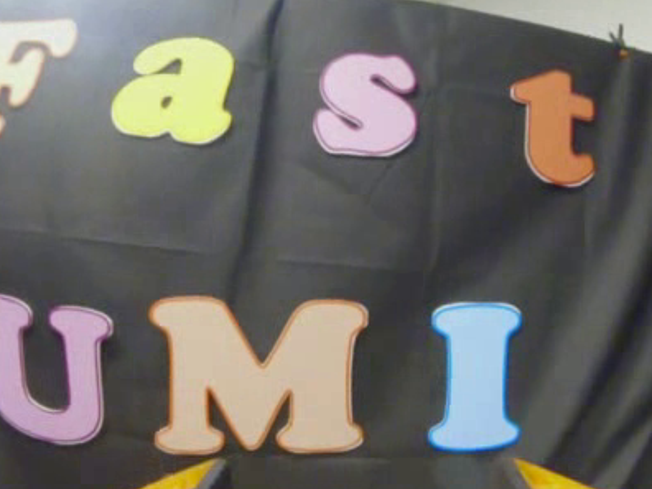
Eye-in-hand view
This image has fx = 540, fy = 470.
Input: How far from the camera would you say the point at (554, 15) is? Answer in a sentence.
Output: Along the camera's viewing axis, the point at (554, 15) is 171.4 cm out.
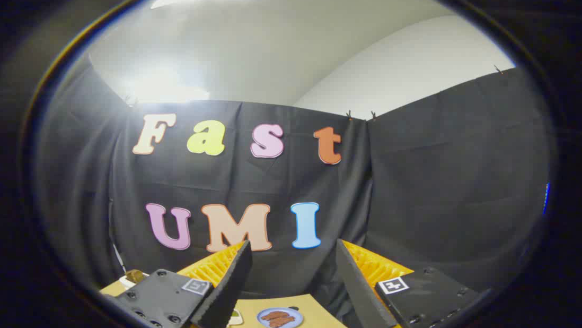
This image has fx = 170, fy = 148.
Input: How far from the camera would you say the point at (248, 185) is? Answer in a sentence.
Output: Along the camera's viewing axis, the point at (248, 185) is 92.2 cm out.
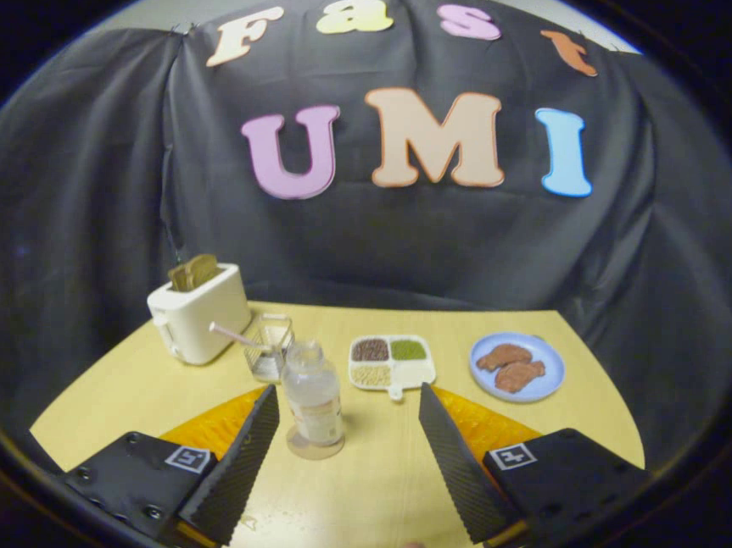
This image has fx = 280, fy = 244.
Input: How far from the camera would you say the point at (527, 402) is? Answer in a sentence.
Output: Along the camera's viewing axis, the point at (527, 402) is 36.4 cm out.
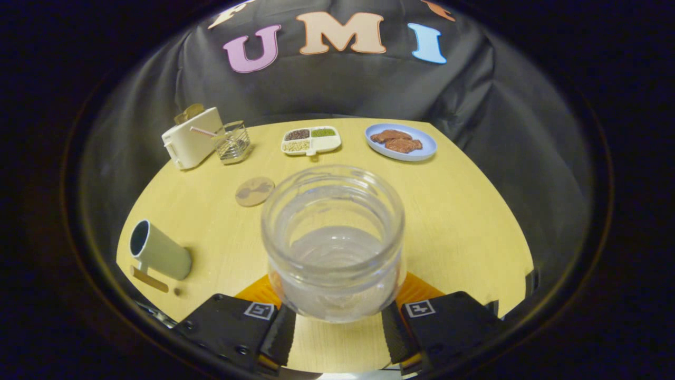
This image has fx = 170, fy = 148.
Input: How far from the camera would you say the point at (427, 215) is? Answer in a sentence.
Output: Along the camera's viewing axis, the point at (427, 215) is 27.8 cm out.
